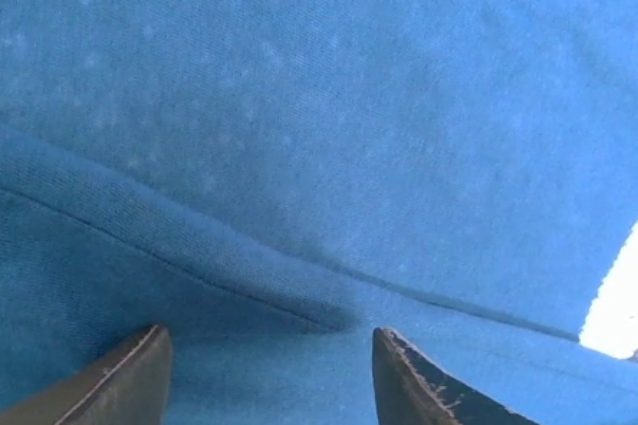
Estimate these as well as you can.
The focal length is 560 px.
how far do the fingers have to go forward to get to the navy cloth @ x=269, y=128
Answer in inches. 1.4
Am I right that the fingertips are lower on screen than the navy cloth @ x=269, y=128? yes
